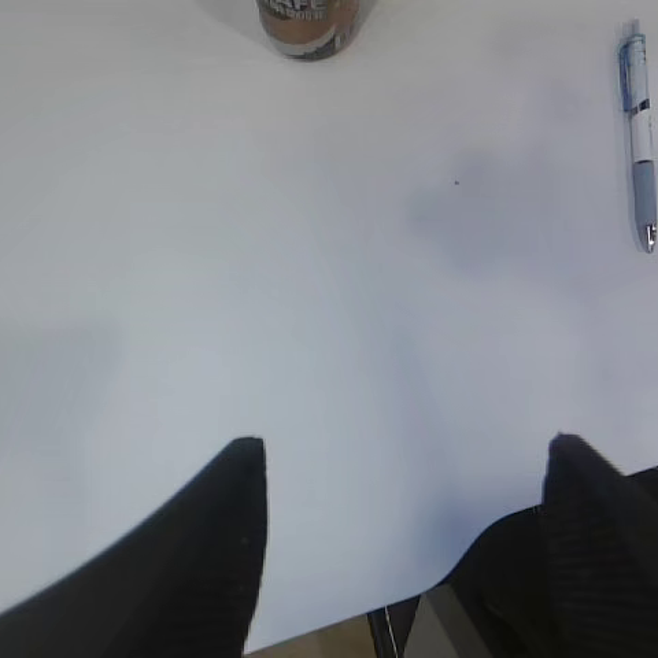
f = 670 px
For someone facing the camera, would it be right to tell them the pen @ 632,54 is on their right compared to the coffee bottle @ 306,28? no
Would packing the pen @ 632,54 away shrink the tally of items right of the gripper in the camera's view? yes
